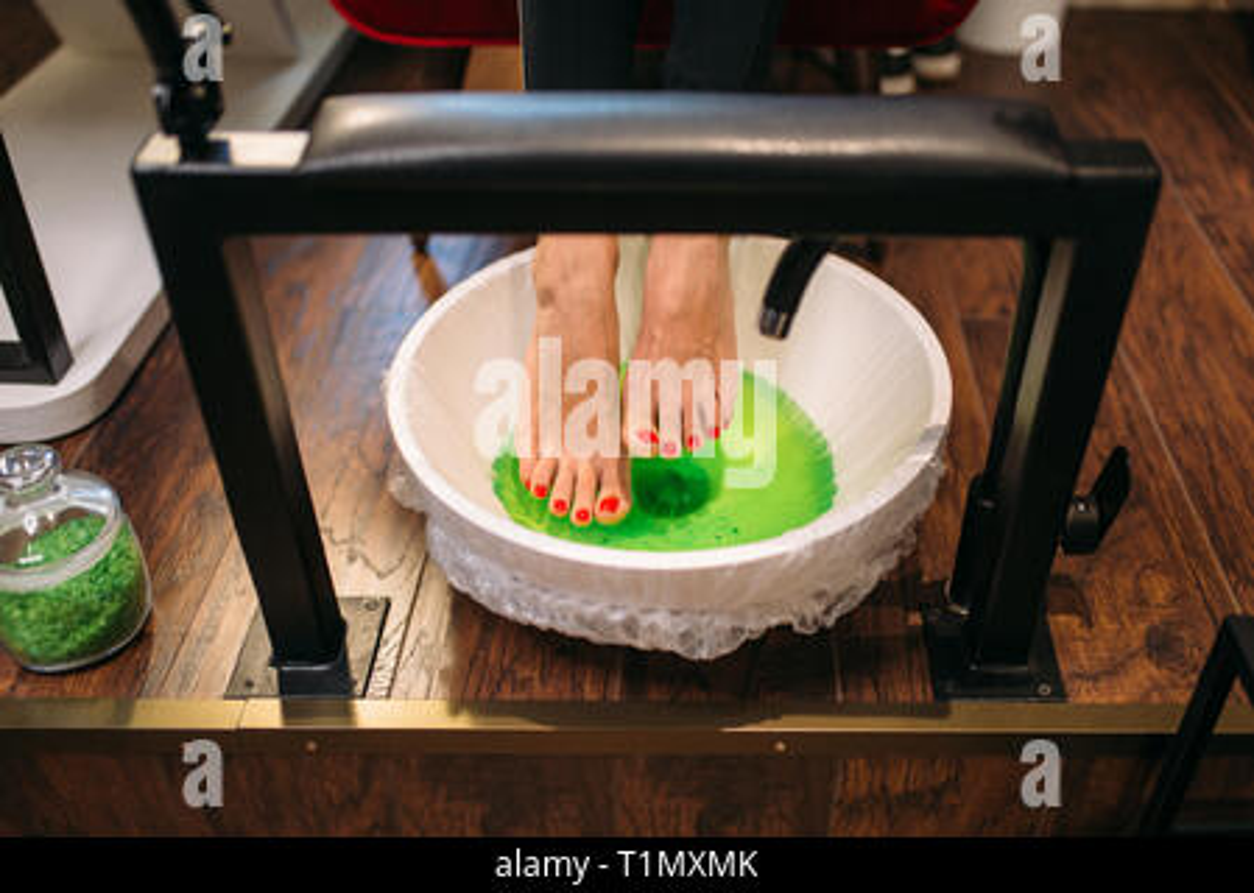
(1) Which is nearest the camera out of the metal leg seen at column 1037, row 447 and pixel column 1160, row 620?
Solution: the metal leg seen at column 1037, row 447
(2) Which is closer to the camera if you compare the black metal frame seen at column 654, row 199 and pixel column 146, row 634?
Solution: the black metal frame seen at column 654, row 199
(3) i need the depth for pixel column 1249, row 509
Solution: 144 cm
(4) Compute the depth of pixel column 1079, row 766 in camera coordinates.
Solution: 130 cm
